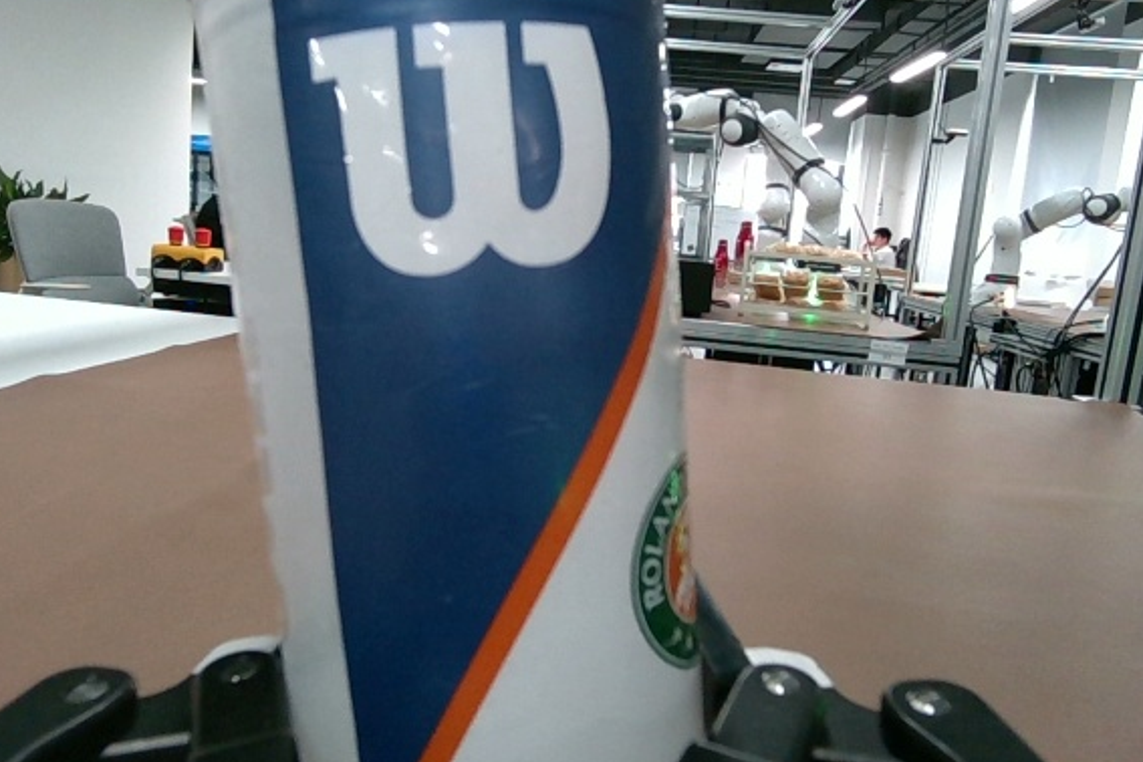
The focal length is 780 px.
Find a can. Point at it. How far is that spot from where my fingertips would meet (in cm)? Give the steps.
Where the fingertips would meet: pixel (523, 628), depth ≈ 16.4 cm
Can: pixel (430, 41), depth ≈ 8.8 cm
Ahead = object depth - fingertip depth = 8.8 - 16.4 = -7.6 cm
Right of the fingertips ≈ -0.6 cm
Down from the fingertips ≈ -9.5 cm
Straight-line distance = sqrt(ahead^2 + right^2 + down^2) = sqrt((-7.6)^2 + (-0.6)^2 + (-9.5)^2) = 12.2 cm
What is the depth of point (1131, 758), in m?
0.290
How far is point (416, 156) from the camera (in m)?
0.089
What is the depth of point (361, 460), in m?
0.094
